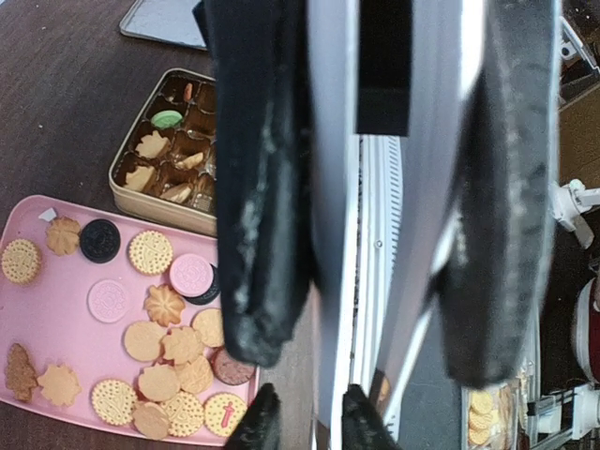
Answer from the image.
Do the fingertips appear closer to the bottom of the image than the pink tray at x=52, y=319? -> Yes.
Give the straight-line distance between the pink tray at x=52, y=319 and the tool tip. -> About 0.30m from the pink tray.
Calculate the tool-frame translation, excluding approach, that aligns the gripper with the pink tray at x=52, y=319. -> Shift 0.26m to the left and 0.09m down.
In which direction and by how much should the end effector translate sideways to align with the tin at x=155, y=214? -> About 0.17m to the left, I think.
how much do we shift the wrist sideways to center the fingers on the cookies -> I'd say 0.17m to the left.
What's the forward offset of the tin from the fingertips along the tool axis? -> Close to 0.22m.
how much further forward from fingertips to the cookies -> 0.20m or so.
